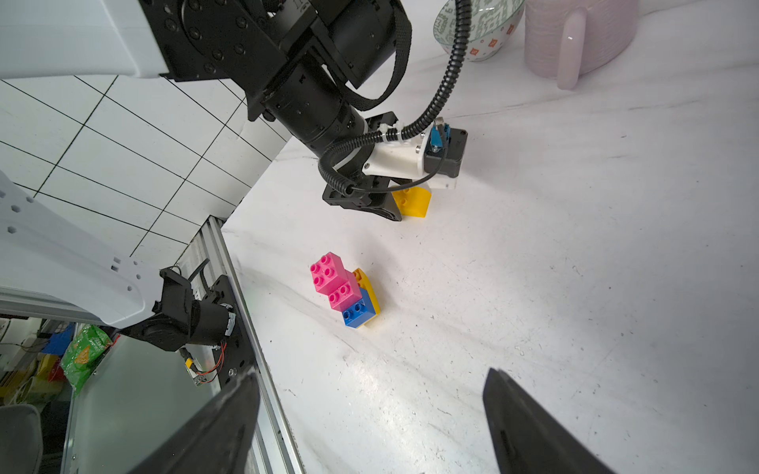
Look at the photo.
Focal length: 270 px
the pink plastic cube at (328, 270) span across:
3.6cm.
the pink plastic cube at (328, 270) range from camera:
28.8cm.
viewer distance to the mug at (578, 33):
24.6cm.
